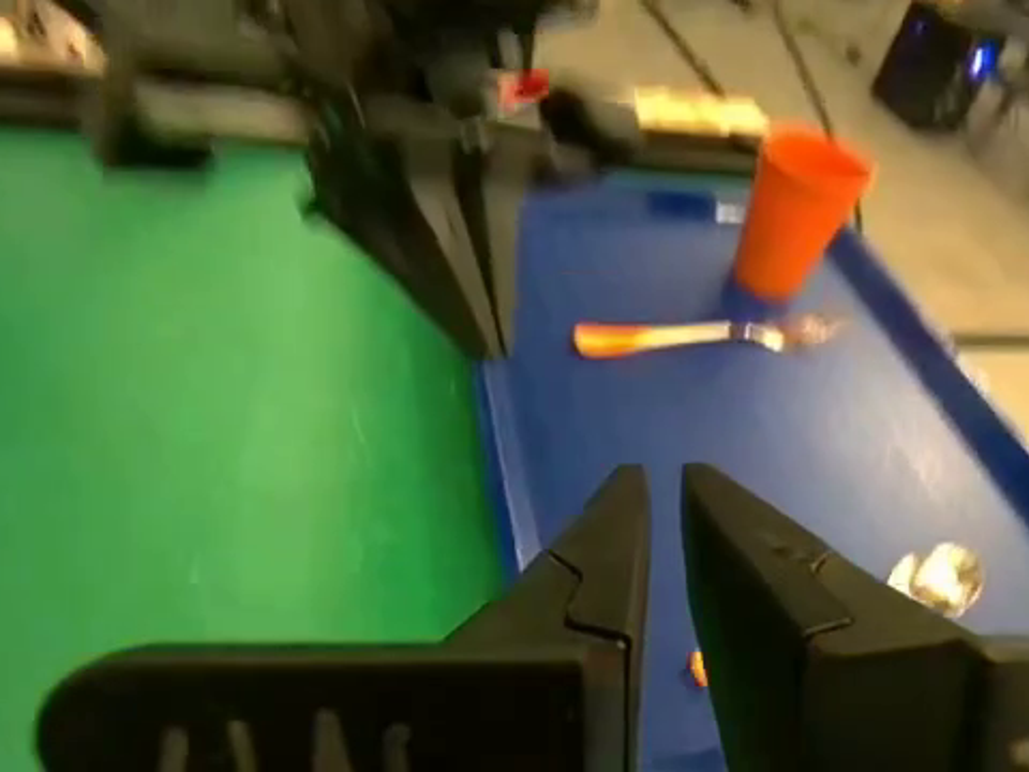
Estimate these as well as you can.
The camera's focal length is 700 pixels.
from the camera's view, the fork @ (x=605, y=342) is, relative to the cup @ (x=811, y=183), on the left.
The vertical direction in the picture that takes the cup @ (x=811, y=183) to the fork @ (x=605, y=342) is down.
